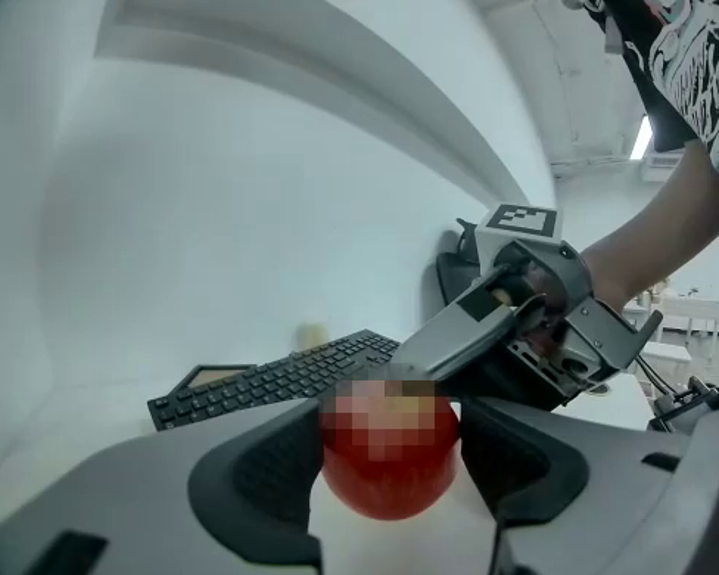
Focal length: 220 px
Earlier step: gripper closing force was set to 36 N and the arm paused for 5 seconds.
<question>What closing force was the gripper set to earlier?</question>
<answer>36 N</answer>
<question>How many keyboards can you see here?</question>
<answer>There is one keyboard.</answer>
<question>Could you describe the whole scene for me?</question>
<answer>This is a wide-angle view from a gripper in a bright room with white walls, looking across a white surface. A black keyboard lies near the wall, and a person's arm reaches in from the right with a grey mechanical gripper that carries a black-and-white square marker. More white furniture and a ceiling light are visible in the background on the right.</answer>
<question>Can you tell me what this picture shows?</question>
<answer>A gripper holds a shiny red, round object over a white surface, with a black keyboard and a person's arm with another gripper device behind it.</answer>
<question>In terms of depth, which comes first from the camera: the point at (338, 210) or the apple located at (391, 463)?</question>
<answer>apple located at (391, 463)</answer>
